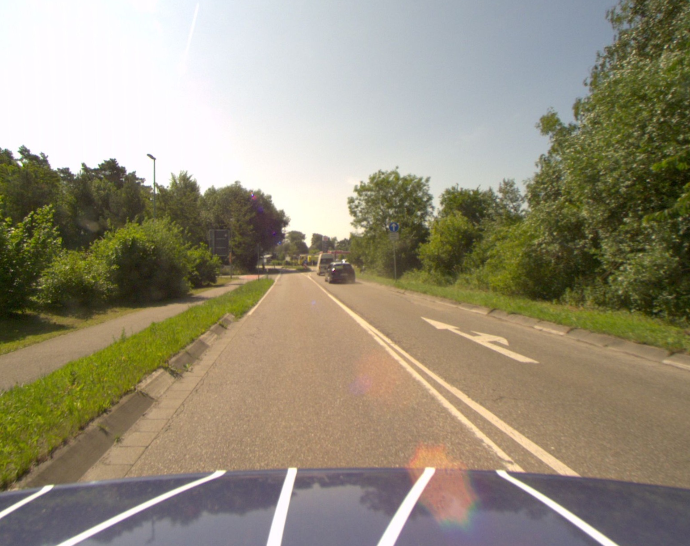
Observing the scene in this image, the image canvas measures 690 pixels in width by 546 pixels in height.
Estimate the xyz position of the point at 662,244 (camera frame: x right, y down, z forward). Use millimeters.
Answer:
(6990, -652, 10160)

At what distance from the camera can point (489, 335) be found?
353 inches

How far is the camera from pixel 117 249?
56.4 feet

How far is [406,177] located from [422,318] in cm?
2831

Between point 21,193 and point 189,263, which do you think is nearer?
point 189,263

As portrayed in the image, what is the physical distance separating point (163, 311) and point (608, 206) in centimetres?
1470

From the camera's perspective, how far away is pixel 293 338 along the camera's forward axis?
859cm

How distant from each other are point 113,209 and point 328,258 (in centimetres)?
2948

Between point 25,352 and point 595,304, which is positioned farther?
point 595,304

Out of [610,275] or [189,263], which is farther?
[189,263]

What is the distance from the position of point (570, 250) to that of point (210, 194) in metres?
61.6

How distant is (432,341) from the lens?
27.4ft

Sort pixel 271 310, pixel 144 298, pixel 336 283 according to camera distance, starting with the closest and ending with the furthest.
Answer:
pixel 271 310
pixel 144 298
pixel 336 283

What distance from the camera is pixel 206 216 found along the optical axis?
6149 centimetres

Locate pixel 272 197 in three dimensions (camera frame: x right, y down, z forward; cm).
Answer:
(-1326, -1335, 7055)

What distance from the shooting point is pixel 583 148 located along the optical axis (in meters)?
14.3

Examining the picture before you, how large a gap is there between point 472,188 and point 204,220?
1644 inches

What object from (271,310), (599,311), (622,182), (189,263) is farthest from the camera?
(189,263)

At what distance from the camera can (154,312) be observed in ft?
47.7

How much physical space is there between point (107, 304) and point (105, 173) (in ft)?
193

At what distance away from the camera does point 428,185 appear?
133 feet

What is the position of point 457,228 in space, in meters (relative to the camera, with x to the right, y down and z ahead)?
(6.10, -2.54, 23.99)

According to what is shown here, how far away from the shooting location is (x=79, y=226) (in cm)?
5051
